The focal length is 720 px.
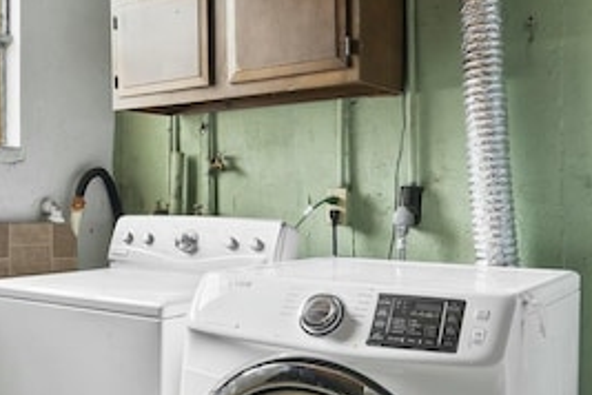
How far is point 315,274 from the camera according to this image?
1578 millimetres

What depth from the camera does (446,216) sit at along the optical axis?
216cm

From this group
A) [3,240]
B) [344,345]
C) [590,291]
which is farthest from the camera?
[3,240]

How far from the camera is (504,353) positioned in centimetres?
124

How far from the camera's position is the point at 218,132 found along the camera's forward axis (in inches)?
102

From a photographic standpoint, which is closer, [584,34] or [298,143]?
[584,34]

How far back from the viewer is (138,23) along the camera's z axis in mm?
2306

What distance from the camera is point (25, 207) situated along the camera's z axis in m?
2.45

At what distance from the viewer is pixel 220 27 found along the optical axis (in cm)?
217

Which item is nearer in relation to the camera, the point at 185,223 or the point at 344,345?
the point at 344,345

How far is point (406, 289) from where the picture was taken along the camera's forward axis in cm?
138

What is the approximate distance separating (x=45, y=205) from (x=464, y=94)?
1.46 metres

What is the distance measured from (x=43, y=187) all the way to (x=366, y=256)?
1.17 meters

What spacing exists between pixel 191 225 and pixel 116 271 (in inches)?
11.8

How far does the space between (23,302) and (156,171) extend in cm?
92

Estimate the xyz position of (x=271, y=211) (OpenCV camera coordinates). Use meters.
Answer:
(-0.09, 0.05, 2.46)

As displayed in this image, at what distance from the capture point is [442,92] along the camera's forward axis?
2.18 metres

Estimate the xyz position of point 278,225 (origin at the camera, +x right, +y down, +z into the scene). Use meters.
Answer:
(-0.06, 0.09, 2.24)

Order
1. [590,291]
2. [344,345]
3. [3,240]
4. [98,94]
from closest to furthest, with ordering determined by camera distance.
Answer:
[344,345] → [590,291] → [3,240] → [98,94]

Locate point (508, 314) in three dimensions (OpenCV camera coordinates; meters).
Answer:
(0.35, 0.20, 1.27)

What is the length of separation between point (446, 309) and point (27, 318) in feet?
3.85

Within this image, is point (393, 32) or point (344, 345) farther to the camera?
point (393, 32)

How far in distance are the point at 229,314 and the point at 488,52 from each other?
1.00 meters
